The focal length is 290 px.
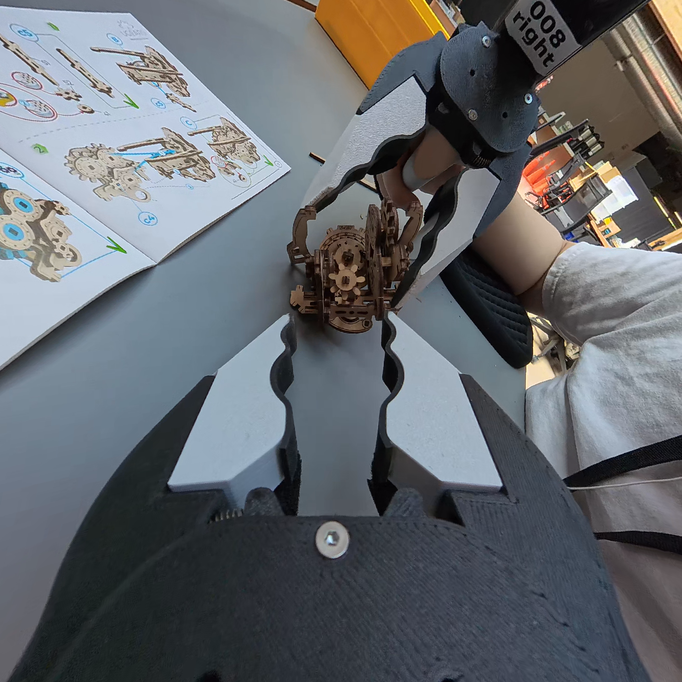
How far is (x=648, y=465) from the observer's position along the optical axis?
0.211m

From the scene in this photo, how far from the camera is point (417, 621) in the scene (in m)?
0.041

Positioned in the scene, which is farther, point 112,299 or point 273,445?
point 112,299

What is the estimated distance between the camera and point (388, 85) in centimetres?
15.6

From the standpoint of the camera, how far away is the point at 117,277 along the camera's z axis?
12.2cm

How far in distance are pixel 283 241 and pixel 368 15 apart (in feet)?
1.427

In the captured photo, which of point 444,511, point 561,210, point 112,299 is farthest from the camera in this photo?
point 561,210

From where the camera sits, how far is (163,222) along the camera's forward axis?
150 mm

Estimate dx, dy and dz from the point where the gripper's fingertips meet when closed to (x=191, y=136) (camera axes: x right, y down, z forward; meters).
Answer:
(-0.098, -0.121, 0.037)

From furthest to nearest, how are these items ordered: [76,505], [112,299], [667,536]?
[667,536]
[112,299]
[76,505]

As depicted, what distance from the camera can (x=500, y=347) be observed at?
1.098 ft

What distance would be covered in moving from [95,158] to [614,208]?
5.670m

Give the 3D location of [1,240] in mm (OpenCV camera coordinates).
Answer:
(-123, -36, 103)

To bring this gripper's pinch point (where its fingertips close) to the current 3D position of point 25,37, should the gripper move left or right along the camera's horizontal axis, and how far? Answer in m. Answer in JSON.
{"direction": "left", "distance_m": 0.162}

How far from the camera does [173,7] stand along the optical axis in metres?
0.233

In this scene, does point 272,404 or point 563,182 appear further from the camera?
point 563,182

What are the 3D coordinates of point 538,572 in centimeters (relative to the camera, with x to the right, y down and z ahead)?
(3.4, 4.0, 4.9)

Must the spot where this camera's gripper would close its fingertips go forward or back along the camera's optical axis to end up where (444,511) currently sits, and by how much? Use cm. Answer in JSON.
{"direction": "back", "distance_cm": 9.0}

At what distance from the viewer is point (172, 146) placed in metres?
0.176

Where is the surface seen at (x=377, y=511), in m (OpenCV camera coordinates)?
(0.021, 0.096, 0.161)

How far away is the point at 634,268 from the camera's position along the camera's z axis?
31.7 centimetres

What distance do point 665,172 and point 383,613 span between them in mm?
7858

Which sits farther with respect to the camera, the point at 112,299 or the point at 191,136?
the point at 191,136

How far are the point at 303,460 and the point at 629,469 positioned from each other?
0.250 m

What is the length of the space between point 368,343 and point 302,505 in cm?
11.4

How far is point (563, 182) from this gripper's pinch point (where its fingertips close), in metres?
5.983

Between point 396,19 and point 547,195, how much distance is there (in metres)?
5.612
